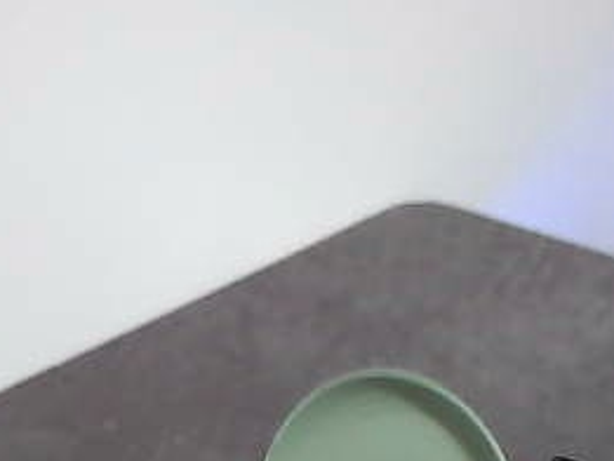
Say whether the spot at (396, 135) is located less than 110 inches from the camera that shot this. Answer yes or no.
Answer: yes
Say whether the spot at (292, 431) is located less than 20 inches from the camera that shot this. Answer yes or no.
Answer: no
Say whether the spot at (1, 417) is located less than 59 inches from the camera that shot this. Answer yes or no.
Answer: yes
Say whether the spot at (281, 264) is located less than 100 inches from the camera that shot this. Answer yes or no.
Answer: yes
